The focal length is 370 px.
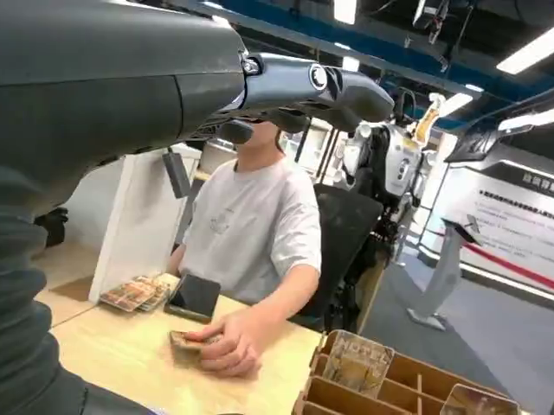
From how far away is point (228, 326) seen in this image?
0.507 metres

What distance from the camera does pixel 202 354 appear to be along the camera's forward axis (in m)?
0.472

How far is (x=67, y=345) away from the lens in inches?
16.30

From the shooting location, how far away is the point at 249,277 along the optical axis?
80.0 cm

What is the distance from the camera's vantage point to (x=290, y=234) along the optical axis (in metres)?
0.749

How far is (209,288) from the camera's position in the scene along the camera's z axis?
0.709 metres

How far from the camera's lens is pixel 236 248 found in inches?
31.61

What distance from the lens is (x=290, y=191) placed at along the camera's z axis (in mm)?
811

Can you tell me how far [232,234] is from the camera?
2.656 feet
